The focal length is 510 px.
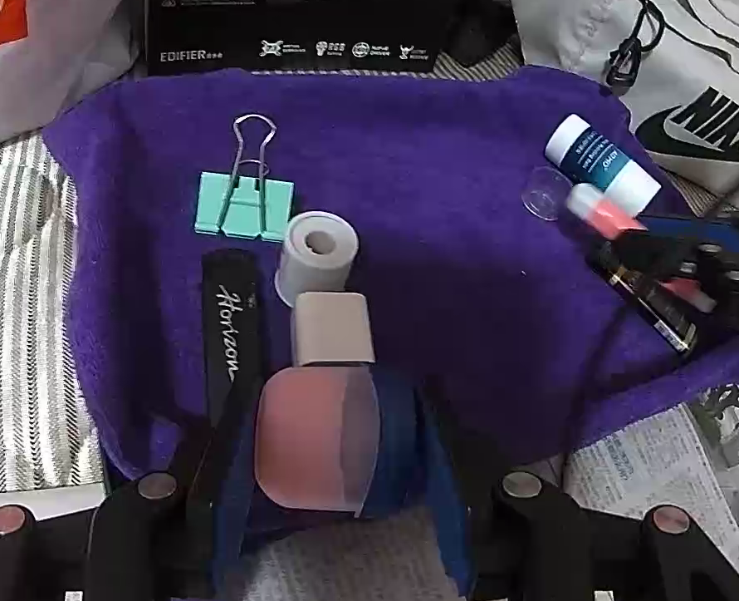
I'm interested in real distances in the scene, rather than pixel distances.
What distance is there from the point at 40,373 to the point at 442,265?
0.185 meters

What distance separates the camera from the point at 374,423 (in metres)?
0.110

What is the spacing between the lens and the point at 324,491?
0.360 feet

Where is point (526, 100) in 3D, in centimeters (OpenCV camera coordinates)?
(10.4, -12.7, 30.3)

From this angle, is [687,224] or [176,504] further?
[687,224]

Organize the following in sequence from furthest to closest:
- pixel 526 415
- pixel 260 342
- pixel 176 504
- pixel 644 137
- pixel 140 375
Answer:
pixel 644 137, pixel 526 415, pixel 260 342, pixel 140 375, pixel 176 504

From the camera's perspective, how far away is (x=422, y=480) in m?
0.111

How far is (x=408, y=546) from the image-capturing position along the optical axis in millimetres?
170

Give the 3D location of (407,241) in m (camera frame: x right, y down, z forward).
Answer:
(0.018, -0.028, 0.245)

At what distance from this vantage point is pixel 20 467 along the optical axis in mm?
148

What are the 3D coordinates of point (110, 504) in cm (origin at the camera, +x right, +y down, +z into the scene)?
(-4.2, 3.5, 7.1)

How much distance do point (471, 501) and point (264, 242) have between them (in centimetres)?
16.8

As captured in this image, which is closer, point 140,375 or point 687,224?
point 140,375

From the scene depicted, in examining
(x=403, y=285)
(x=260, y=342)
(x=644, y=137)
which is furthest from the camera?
(x=644, y=137)

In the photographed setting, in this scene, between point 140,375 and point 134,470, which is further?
point 140,375

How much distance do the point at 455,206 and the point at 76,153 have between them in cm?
19.3

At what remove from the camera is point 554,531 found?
2.78 inches

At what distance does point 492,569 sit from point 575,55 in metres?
0.350

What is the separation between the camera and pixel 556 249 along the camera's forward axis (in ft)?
0.885

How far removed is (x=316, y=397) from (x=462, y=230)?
0.170 metres

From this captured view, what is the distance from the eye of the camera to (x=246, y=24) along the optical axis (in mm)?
273

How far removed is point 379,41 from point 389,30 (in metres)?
0.011

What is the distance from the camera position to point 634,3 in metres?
0.269
